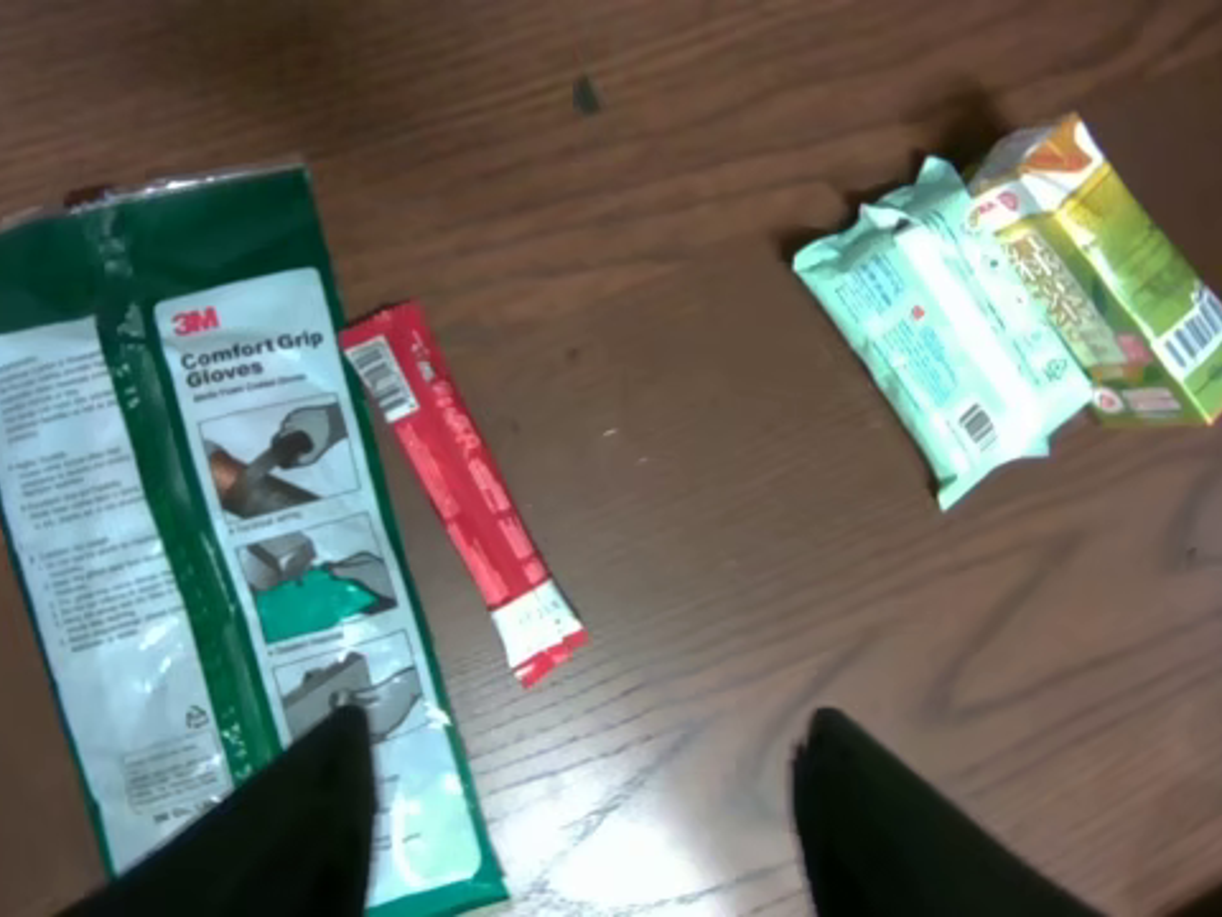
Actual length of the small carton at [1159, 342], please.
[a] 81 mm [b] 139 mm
[b] 139 mm
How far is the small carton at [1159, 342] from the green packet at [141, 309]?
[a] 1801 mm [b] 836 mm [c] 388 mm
[c] 388 mm
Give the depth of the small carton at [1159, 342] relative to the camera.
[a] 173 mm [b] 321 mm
[b] 321 mm
